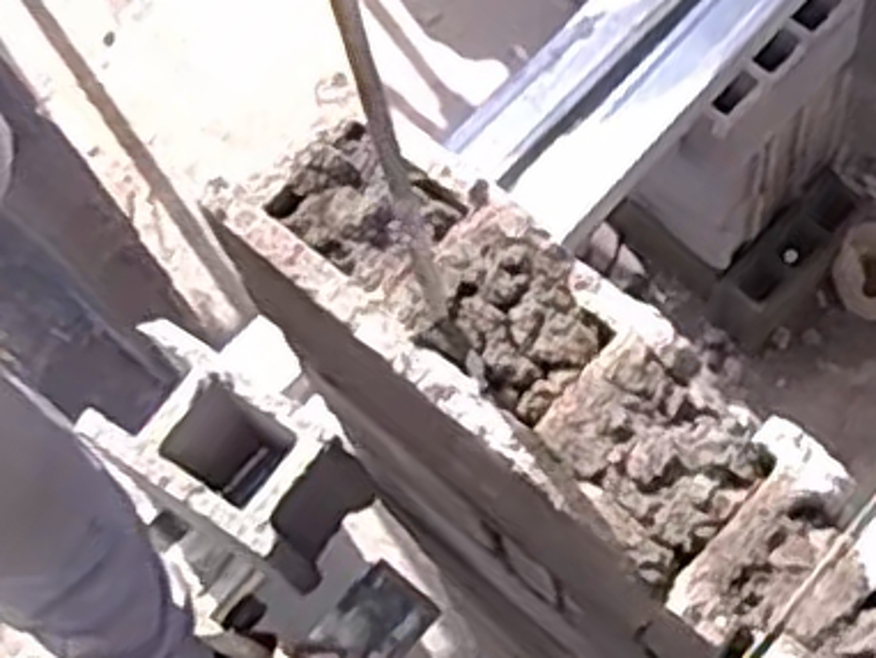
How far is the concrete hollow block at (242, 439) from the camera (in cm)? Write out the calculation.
Endpoints: (77, 417), (323, 577)
Actual span ≈ 26.3 cm
Span in pixels = sqrt((323 - 77)^2 + (577 - 417)^2) = 293 px
Focal length ≈ 1320 px
Distance from the camera = focal length * actual span / span in pixels = 1320 * 26.3 / 293 = 118.5 cm
